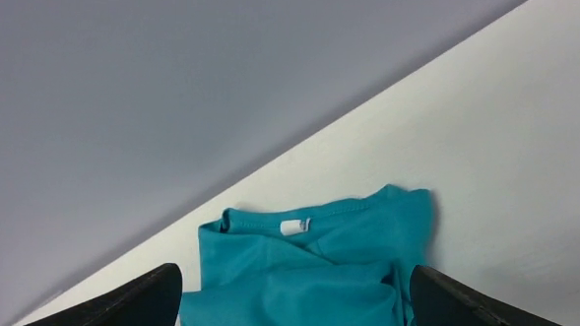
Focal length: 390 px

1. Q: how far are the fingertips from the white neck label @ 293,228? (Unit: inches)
6.6 in
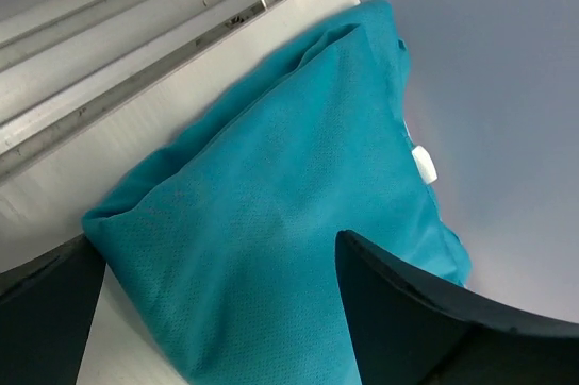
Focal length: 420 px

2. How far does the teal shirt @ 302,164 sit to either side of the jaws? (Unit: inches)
1.4 in right
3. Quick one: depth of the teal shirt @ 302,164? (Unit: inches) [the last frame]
7.7 in
